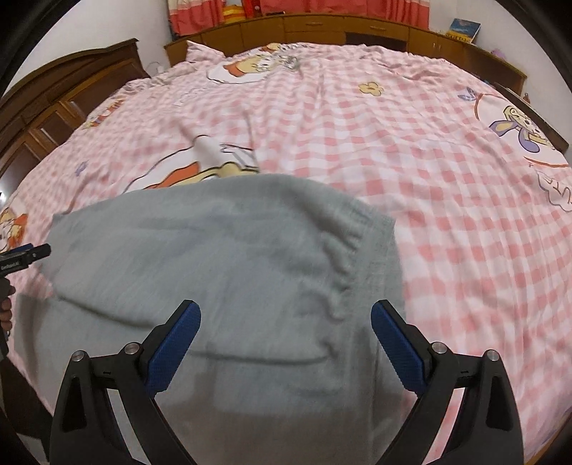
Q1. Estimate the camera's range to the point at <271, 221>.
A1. 19.8 centimeters.

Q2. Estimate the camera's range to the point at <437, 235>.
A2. 17.4 centimeters.

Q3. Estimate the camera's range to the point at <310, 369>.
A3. 13.2 centimeters.

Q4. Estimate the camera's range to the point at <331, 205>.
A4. 18.5 centimeters.

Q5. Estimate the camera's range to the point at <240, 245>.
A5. 19.3 centimeters.

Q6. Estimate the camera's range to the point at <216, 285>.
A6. 17.5 centimeters.

